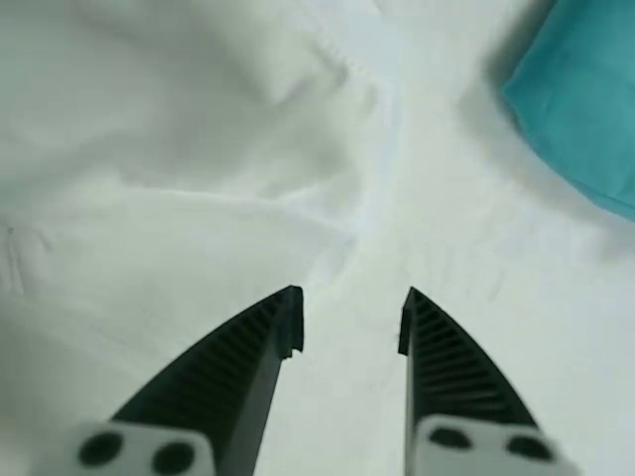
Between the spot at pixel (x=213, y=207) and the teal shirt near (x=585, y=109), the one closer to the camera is the teal shirt near (x=585, y=109).
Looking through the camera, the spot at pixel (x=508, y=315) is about twenty centimetres away.
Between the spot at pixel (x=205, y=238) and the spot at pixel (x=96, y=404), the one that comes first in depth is the spot at pixel (x=205, y=238).
